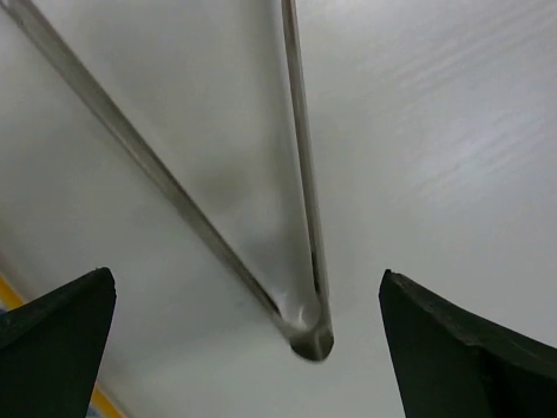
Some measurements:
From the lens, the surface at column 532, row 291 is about 23.3 centimetres away.
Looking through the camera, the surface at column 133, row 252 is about 21.0 centimetres away.
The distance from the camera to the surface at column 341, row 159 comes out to 20.0 centimetres.
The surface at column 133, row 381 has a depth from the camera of 23.9 centimetres.
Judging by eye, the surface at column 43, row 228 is 20.3 centimetres from the camera.
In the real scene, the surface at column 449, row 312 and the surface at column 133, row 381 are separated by 19.0 centimetres, point to point.
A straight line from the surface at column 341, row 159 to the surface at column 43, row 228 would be 13.6 centimetres long.
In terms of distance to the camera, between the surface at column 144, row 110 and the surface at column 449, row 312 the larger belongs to the surface at column 144, row 110.
